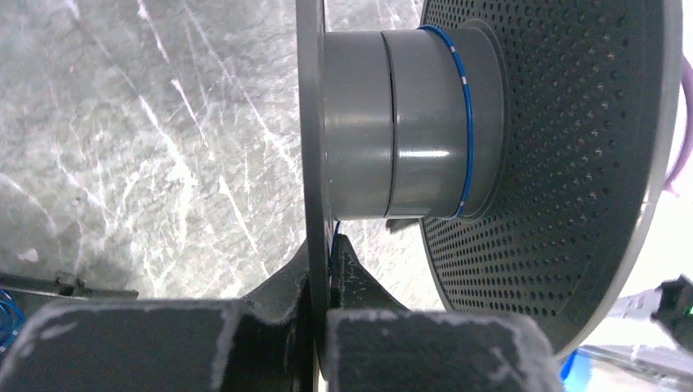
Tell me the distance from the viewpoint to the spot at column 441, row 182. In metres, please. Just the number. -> 0.126
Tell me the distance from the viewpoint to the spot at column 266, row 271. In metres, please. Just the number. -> 0.434
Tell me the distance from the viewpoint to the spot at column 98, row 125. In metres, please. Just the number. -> 0.330
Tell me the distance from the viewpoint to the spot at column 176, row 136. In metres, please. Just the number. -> 0.373
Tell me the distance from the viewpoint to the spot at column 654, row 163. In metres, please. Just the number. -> 0.068
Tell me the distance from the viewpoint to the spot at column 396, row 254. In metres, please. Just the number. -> 0.581
